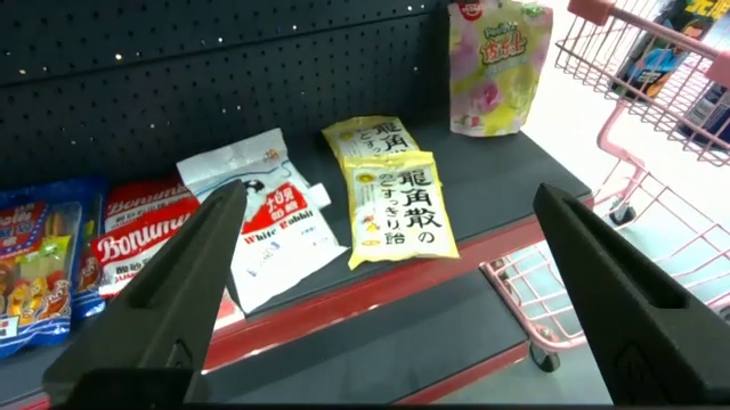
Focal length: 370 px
The point at 23,65 has a depth from the camera of 41.3 cm.
The estimated distance from the point at 23,65 to the point at 611,327 is 57.7 cm.
The point at 683,370 is at a depth of 6.9 cm.
As the crow flies, the point at 92,117 to the point at 683,370 is 59.3 cm.
The distance from the camera to the point at 21,133 exceeds that to the point at 611,327 by 36.5 cm.
The range from the camera to the point at 684,125 is 45.8 cm.
Measured in 3D, the distance from the point at 684,125 to the point at 21,133 is 81.3 cm.
The point at 92,117 is at a depth of 47.5 cm.
